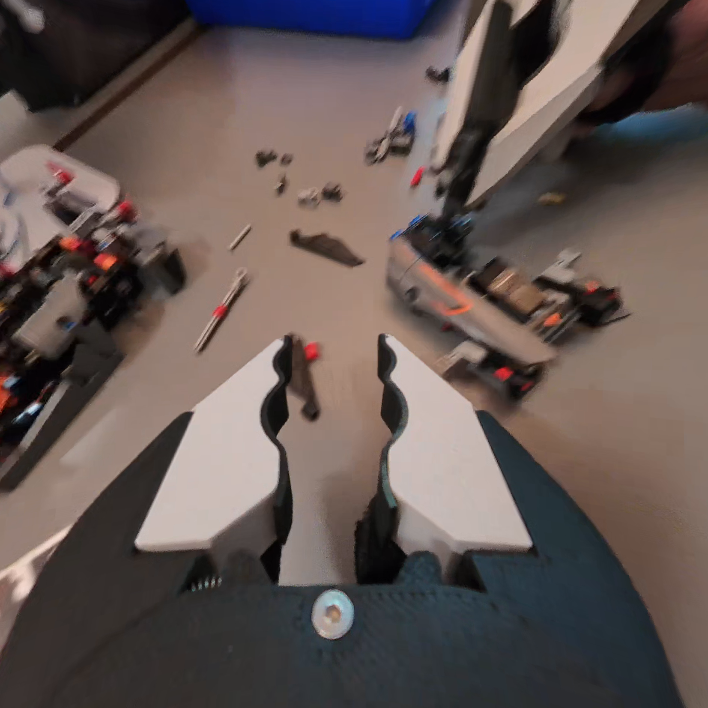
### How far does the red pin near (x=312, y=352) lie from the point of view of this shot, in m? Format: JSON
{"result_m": 0.205}

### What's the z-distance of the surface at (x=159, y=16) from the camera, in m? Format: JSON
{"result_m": 0.407}

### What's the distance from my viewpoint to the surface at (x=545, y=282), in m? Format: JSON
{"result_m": 0.185}

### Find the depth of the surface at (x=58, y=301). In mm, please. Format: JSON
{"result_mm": 191}

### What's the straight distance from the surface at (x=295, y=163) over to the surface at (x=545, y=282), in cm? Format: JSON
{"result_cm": 21.5}

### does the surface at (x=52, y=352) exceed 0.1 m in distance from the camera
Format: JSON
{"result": true}

